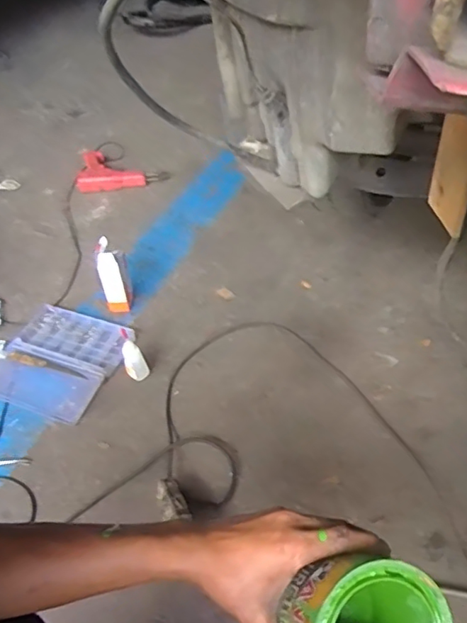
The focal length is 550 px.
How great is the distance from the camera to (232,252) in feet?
4.24

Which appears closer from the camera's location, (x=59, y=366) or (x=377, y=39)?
(x=377, y=39)

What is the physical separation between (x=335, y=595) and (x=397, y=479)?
1.799ft

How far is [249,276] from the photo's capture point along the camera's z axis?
1.23 m

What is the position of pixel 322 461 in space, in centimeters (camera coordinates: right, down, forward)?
(14.4, 24.2, 88.0)

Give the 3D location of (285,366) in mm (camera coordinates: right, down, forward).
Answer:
(97, 102, 1031)

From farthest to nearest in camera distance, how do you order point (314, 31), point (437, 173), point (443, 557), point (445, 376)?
point (445, 376)
point (443, 557)
point (314, 31)
point (437, 173)

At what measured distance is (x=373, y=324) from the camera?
3.559ft

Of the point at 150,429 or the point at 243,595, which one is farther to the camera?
the point at 150,429

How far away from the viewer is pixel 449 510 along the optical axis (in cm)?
81.5

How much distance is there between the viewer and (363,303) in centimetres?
113.1

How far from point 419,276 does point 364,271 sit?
0.12 metres

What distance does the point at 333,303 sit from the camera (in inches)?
45.28

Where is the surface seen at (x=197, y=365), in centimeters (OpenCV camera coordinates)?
(-6.8, 10.2, 104.4)

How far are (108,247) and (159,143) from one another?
2.004ft

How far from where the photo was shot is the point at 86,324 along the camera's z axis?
44.10 inches

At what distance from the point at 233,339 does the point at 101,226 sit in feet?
1.80

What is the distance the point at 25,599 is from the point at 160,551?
0.311 feet

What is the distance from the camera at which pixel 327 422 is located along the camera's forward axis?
937 millimetres

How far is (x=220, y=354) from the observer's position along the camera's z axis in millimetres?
1062

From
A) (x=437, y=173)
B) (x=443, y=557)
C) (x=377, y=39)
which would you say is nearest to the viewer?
(x=377, y=39)

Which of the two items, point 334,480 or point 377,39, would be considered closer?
point 377,39

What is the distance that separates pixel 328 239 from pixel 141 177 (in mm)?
579
